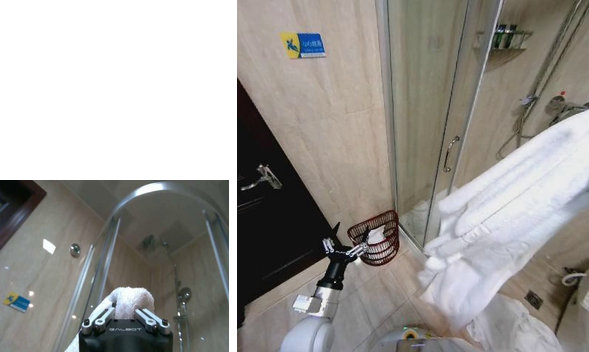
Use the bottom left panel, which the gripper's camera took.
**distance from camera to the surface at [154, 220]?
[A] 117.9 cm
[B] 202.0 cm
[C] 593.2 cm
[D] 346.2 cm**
A

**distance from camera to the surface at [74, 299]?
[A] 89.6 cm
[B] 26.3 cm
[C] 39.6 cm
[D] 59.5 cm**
A

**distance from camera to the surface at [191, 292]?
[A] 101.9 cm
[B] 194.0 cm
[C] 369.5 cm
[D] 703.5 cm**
A

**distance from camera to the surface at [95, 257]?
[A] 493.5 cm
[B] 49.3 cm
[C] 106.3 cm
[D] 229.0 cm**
C

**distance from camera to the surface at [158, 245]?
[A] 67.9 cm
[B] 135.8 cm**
B

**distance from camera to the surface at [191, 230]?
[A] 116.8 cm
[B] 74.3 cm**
A

